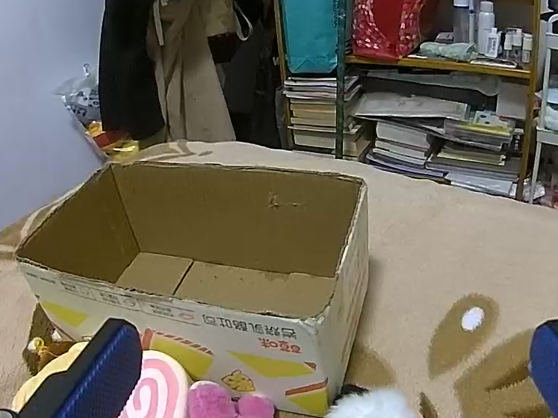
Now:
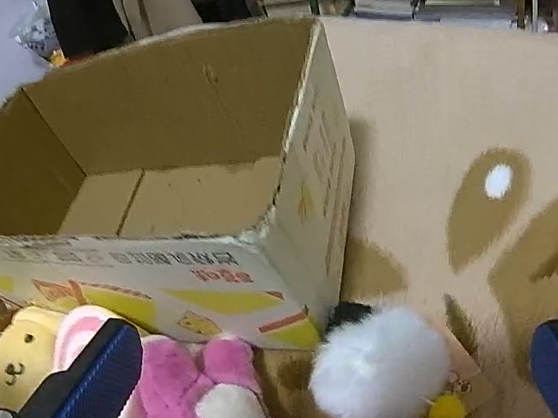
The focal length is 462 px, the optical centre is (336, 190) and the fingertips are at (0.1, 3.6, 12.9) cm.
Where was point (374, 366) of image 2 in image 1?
out of view
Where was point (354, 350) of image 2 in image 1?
[357, 411]
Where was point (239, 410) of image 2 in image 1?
out of view
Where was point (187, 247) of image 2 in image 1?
[265, 321]
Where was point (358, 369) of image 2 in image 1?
out of view
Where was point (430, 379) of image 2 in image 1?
out of view
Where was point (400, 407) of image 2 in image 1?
out of view
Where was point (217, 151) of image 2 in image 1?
[262, 260]
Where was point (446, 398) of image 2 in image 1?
out of view
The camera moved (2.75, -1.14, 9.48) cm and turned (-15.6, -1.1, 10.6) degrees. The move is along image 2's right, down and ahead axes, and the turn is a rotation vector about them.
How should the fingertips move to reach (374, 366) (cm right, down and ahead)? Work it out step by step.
Match in image 1: out of view, so can't triangulate
Depth ≈ 17.7 cm
Right of the camera ≈ 1.6 cm
Down from the camera ≈ 7.2 cm
Offset = (right, down, depth) - fingertips = (1.6, 7.2, 17.7) - (0.1, 3.6, 12.9) = (1.5, 3.6, 4.8) cm
Would closing now pinch that exact spot? no
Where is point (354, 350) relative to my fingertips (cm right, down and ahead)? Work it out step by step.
Match in image 1: (357, 411)
Lens distortion: too large to triangulate
Depth ≈ 18.1 cm
Right of the camera ≈ 0.7 cm
Down from the camera ≈ 6.6 cm
Offset = (right, down, depth) - fingertips = (0.7, 6.6, 18.1) - (0.1, 3.6, 12.9) = (0.6, 3.0, 5.2) cm
Would closing now pinch that exact spot? no
